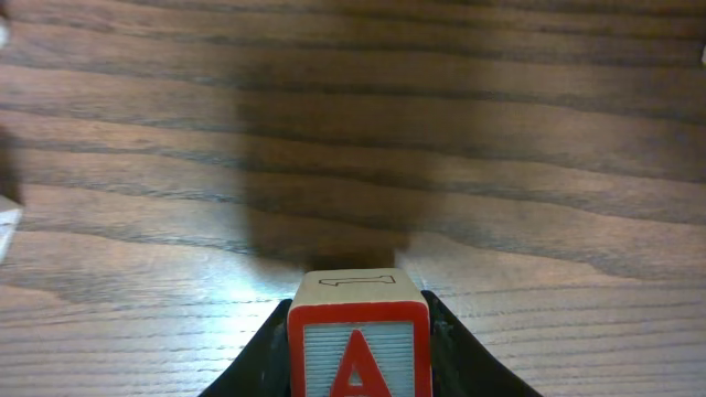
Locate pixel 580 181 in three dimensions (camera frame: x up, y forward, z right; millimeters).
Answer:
(5, 112, 73)

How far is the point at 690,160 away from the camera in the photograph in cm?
11.3

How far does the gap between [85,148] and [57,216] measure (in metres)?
0.023

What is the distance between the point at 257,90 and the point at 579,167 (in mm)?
101

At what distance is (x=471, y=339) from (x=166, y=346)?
9.8 centimetres

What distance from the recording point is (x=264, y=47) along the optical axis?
0.099 meters

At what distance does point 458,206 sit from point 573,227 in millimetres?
39

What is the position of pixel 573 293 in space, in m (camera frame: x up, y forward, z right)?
(-0.033, 0.120, 0.076)

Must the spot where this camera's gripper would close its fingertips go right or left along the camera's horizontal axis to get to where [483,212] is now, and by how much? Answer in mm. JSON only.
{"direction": "right", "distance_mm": 42}

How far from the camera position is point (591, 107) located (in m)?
0.108

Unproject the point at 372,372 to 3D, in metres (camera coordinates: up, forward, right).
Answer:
(-0.037, 0.075, 0.005)

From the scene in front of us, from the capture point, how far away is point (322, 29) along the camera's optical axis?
0.099 metres

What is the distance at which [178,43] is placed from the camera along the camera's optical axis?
0.320 feet

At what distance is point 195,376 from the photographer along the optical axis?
0.388ft

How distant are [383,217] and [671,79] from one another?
9.7 cm

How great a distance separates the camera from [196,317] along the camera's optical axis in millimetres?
114

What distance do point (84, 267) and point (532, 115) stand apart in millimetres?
144

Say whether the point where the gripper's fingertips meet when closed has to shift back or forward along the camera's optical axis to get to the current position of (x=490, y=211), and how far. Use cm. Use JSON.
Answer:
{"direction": "forward", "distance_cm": 1.8}

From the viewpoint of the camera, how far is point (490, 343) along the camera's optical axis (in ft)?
0.401

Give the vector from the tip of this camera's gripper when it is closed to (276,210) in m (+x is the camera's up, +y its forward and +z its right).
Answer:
(0.031, 0.014, -0.022)

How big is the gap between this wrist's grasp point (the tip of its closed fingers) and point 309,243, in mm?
29

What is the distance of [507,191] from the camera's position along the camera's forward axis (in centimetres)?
11.2
